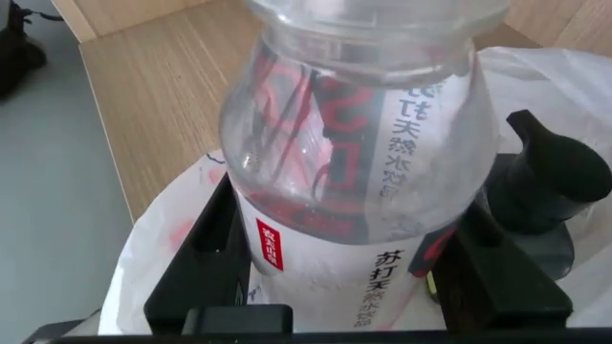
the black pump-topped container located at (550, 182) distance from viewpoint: 12.5 cm
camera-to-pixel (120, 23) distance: 39.9 cm
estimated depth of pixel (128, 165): 28.7 cm
